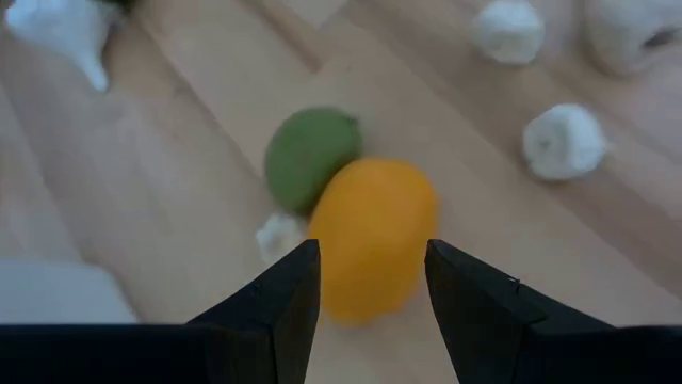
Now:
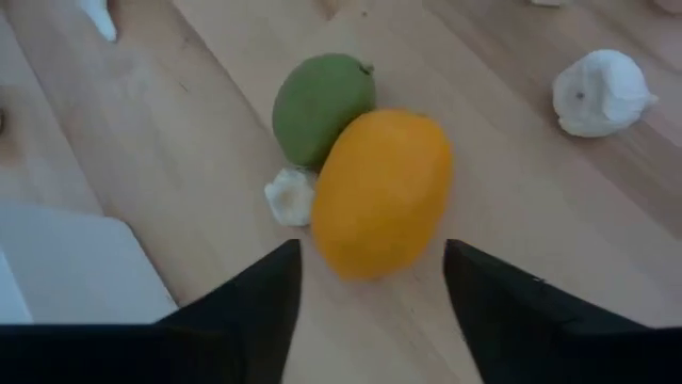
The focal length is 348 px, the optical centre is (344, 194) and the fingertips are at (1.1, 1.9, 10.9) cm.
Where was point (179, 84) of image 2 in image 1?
[171, 132]
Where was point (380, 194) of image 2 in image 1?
[371, 237]
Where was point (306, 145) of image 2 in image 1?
[297, 193]
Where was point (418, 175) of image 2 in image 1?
[405, 219]
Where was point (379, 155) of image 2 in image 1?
[368, 201]
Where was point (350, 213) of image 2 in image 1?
[343, 255]
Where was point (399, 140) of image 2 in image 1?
[386, 187]
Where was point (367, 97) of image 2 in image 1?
[353, 146]
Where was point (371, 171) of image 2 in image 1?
[361, 216]
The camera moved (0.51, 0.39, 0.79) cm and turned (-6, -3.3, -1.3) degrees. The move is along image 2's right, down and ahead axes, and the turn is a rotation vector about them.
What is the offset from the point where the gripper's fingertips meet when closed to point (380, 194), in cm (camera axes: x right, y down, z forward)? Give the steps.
Same point in image 1: (371, 237)
Lens distortion: small
With the camera's turn undone = (371, 237) rotated by (6, 3.3, 1.3) degrees = (390, 201)
Disparity in x = 390 - 380 = 10 px
Pixels from centre = 390 - 344 = 46 px
Depth = (focal length * move right - pixels from centre * move ahead) / disparity = (348 * 0.51 - 46 * 0.79) / 10 = (177.48 - 36.34) / 10 = 141.14 / 10 = 14.1 cm
Right of the camera = (x - centre x) * depth / focal length = (380 - 344) * 14.1 / 348 = 1.5 cm
Down from the camera = (y - centre y) * depth / focal length = (194 - 194) * 14.1 / 348 = 0.0 cm
Offset = (right, down, depth) - fingertips = (1.5, 0.0, 14.1) - (1.1, 1.9, 10.9) = (0.4, -1.9, 3.2) cm
Between the fingers? no
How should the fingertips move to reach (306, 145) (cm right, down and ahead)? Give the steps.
Same point in image 1: (297, 193)
Lens distortion: small
With the camera's turn undone = (297, 193) rotated by (6, 3.3, 1.3) degrees = (318, 156)
Disparity in x = 318 - 306 = 12 px
Pixels from centre = 318 - 344 = -26 px
Depth = (focal length * move right - pixels from centre * move ahead) / disparity = (348 * 0.51 - (-26) * 0.79) / 12 = (177.48 - (-20.54)) / 12 = 198.02 / 12 = 16.5 cm
Right of the camera = (x - centre x) * depth / focal length = (306 - 344) * 16.5 / 348 = -1.8 cm
Down from the camera = (y - centre y) * depth / focal length = (145 - 194) * 16.5 / 348 = -2.3 cm
Offset = (right, down, depth) - fingertips = (-1.8, -2.3, 16.5) - (1.1, 1.9, 10.9) = (-2.9, -4.2, 5.6) cm
Between the fingers? no
